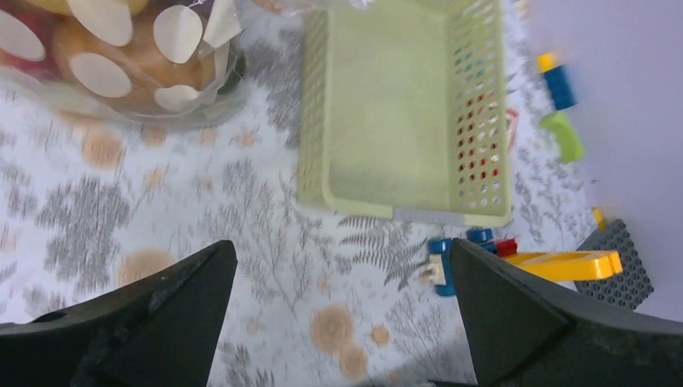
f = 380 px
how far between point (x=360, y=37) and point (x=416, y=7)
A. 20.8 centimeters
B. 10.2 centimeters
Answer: B
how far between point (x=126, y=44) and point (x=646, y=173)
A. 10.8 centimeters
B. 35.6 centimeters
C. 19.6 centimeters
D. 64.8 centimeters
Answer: D
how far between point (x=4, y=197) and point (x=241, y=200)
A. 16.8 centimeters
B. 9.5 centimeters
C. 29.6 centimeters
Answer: A
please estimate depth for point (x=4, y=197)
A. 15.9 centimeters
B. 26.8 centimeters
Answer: B
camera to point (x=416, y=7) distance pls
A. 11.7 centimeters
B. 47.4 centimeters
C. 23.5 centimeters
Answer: B
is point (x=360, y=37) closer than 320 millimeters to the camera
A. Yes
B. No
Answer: B
